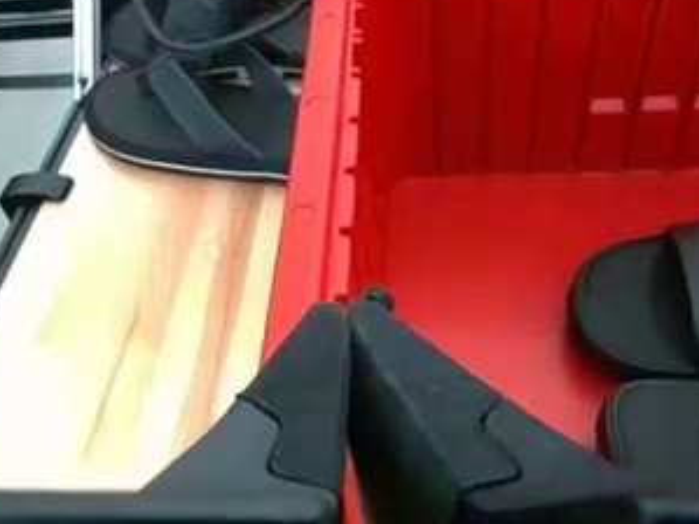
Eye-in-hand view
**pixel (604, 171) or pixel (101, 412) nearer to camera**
pixel (101, 412)

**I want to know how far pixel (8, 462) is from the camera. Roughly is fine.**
0.45 m

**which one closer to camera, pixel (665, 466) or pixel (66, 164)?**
pixel (665, 466)

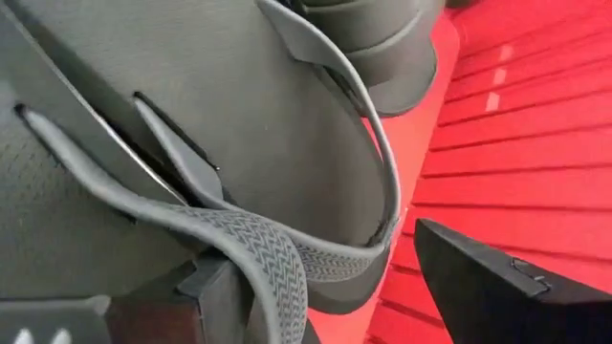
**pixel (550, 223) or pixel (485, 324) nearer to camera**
pixel (485, 324)

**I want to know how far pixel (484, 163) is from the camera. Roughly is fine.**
0.26 m

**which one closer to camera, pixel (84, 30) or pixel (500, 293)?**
pixel (500, 293)

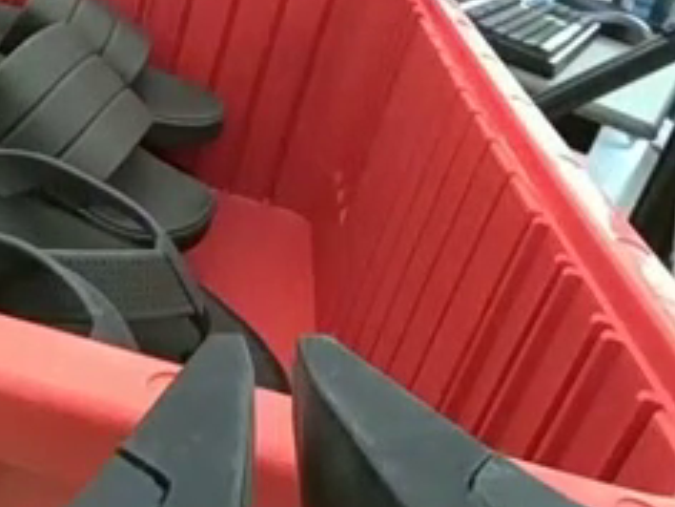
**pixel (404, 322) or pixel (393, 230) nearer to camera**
pixel (404, 322)

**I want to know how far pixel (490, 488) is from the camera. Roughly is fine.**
0.07 m

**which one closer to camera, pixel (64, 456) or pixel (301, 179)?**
pixel (64, 456)

